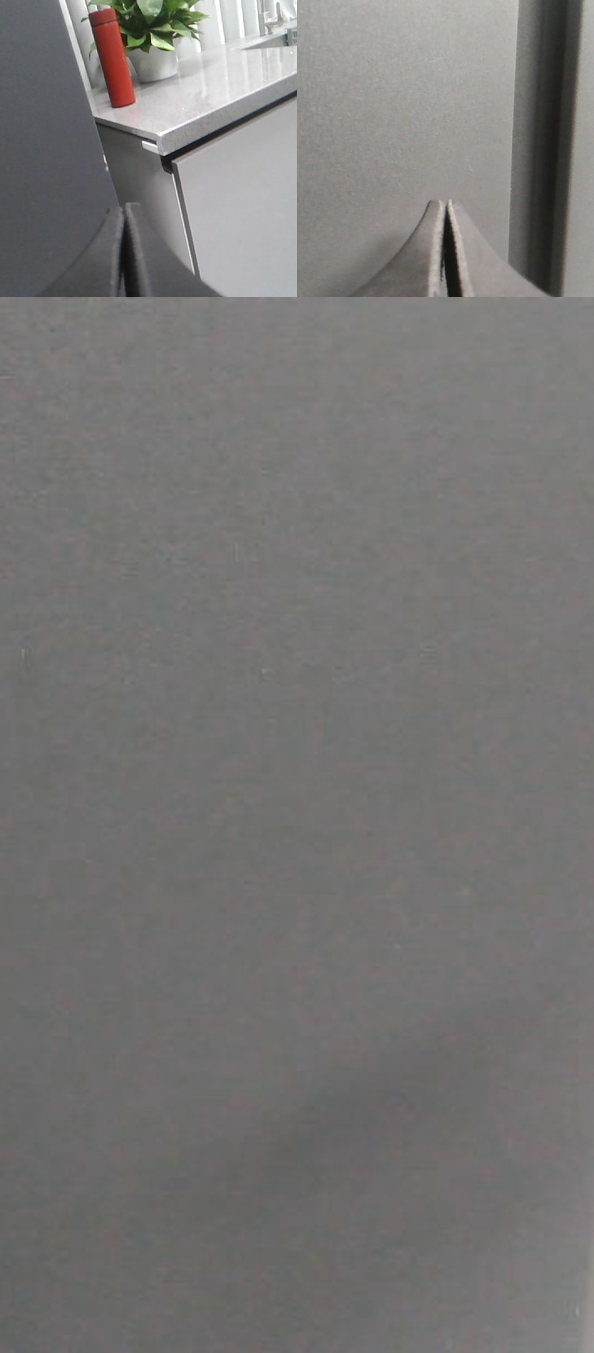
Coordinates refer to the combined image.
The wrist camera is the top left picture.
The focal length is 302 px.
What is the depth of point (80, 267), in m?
0.073
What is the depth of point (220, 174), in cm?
69.8
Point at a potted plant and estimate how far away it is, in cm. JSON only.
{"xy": [150, 34], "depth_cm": 93.2}
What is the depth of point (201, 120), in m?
0.637
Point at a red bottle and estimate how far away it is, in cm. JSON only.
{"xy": [111, 56], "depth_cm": 81.0}
